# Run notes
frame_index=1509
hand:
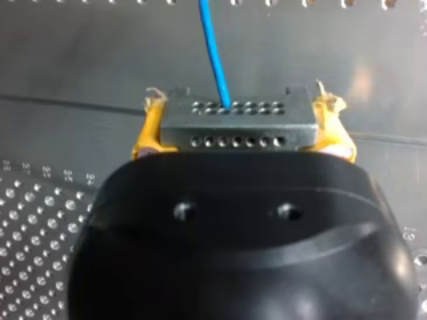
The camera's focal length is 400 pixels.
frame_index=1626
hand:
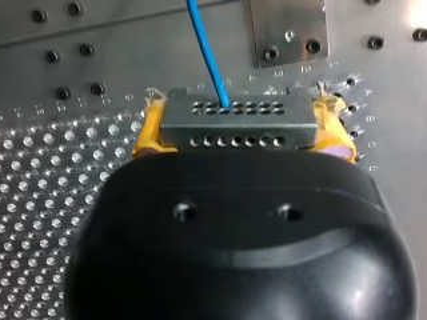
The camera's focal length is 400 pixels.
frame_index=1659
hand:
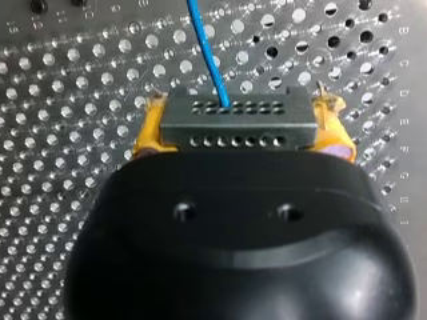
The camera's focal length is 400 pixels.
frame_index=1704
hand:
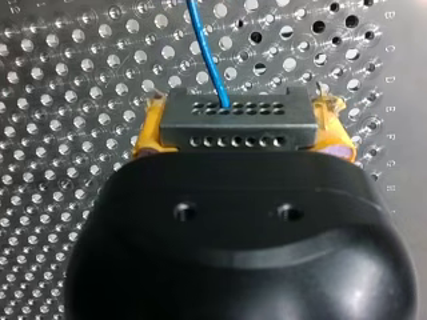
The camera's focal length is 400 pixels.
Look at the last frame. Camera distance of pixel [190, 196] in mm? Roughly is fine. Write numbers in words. Eighty-two millimetres.
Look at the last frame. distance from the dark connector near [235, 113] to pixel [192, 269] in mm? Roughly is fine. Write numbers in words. Sixty-eight millimetres.
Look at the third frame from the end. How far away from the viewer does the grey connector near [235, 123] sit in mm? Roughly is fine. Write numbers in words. One hundred nineteen millimetres.
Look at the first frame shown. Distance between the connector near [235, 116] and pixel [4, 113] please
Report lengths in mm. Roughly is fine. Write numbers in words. Two hundred fifty-four millimetres.
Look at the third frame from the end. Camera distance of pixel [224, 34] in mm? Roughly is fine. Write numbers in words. Two hundred ninety-seven millimetres.
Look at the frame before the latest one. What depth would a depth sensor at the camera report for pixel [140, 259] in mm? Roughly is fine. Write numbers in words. Seventy-one millimetres.
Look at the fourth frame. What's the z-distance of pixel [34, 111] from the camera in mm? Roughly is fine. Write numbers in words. Three hundred eleven millimetres.
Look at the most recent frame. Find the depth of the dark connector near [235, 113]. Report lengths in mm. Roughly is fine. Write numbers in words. One hundred twenty-six millimetres.
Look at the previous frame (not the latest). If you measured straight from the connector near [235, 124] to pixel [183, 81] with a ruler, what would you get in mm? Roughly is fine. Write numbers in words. One hundred seventy-seven millimetres.
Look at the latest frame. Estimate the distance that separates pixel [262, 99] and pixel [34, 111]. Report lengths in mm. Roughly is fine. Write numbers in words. Two hundred thirty-seven millimetres.
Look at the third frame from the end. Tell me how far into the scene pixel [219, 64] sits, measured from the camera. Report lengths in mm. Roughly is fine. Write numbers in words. Three hundred five millimetres.
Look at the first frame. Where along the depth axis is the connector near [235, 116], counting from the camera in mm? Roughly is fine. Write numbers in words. One hundred twenty-three millimetres.
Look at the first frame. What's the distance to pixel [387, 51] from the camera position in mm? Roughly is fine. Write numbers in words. Two hundred six millimetres.
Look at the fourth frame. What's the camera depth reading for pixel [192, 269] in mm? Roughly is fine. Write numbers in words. Sixty-eight millimetres.
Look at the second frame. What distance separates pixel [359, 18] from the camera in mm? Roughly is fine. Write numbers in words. Two hundred seventy-eight millimetres.
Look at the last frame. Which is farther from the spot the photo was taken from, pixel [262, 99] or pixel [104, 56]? Pixel [104, 56].
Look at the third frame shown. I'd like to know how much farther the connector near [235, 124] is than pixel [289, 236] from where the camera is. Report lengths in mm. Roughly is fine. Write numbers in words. Forty-seven millimetres.
